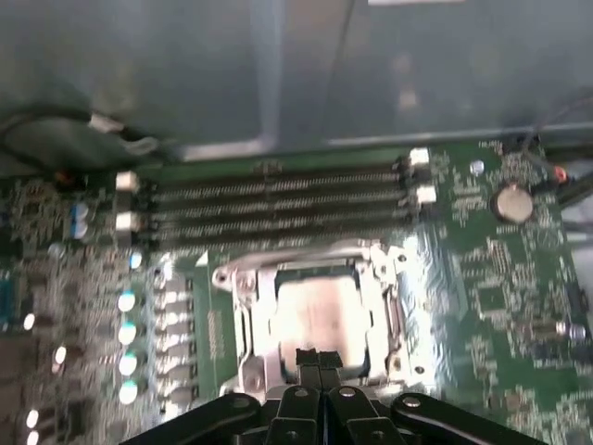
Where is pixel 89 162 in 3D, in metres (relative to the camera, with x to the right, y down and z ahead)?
(-0.107, -0.033, 0.189)

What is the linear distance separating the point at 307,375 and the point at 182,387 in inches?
2.81

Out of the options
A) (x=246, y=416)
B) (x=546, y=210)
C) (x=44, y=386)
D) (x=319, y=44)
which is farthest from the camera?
(x=546, y=210)

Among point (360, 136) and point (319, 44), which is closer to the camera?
point (319, 44)

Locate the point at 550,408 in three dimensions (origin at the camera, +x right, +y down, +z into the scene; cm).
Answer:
(12.9, 9.2, 18.4)

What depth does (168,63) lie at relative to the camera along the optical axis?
129mm

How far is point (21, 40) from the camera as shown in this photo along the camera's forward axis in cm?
10.9

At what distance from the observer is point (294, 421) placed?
93 millimetres

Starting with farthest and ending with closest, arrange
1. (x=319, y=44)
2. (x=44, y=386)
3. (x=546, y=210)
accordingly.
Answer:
1. (x=546, y=210)
2. (x=44, y=386)
3. (x=319, y=44)

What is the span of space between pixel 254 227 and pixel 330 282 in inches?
1.93

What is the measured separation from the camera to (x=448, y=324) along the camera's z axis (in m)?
0.190

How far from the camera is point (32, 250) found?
0.611 feet

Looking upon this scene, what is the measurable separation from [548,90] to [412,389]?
15.5 cm

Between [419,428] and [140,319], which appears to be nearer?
[419,428]

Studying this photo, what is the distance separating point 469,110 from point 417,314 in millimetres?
106

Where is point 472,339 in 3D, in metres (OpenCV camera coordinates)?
(0.091, 0.059, 0.189)

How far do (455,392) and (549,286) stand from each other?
0.258 ft

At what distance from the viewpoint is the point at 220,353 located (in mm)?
181

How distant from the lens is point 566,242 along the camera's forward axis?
0.666 ft

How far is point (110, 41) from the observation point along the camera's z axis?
115mm

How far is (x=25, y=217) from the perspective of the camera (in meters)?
0.190

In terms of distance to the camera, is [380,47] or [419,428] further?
[380,47]
